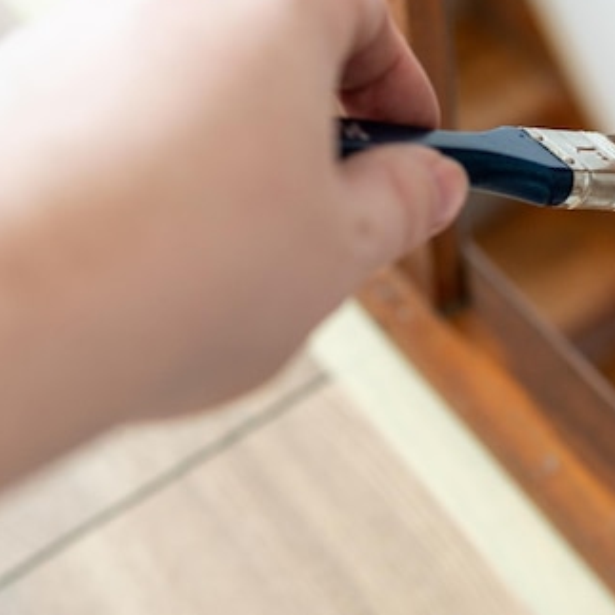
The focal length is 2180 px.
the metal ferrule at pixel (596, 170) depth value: 59 centimeters
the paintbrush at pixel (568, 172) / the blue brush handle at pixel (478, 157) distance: 3 centimeters
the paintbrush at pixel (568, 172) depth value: 58 centimeters
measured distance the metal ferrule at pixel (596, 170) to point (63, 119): 17 centimeters
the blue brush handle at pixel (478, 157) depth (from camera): 56 centimeters
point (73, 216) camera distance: 47 centimeters
